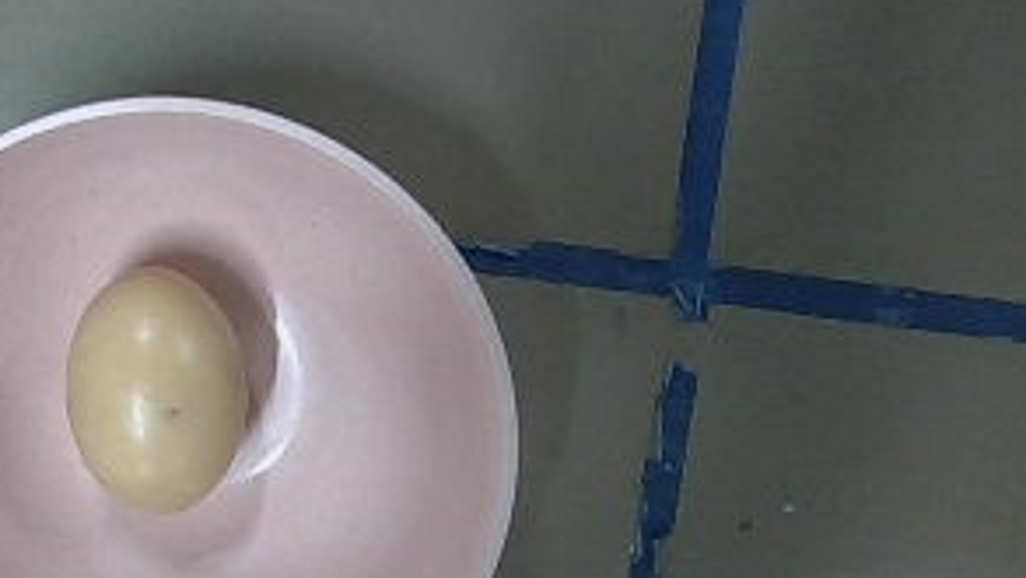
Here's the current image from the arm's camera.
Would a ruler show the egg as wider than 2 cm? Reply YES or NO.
YES.

